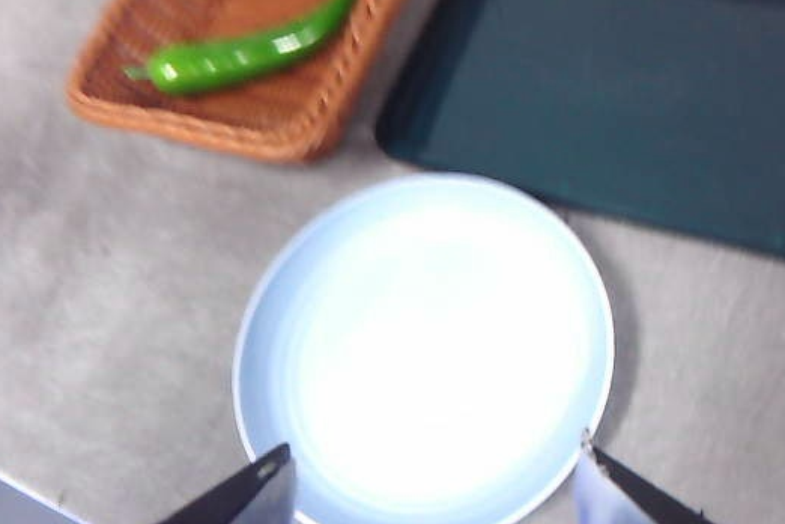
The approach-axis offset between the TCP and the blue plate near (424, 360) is 21.9 centimeters.
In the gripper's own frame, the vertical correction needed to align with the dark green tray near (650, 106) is 5.2 centimeters up.
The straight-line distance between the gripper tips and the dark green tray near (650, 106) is 30.9 centimeters.
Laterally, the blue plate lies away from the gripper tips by 0.5 centimeters left.
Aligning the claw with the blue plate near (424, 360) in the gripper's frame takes 0.5 centimeters left and 7.5 centimeters down.
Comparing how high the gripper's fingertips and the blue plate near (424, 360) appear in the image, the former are lower.
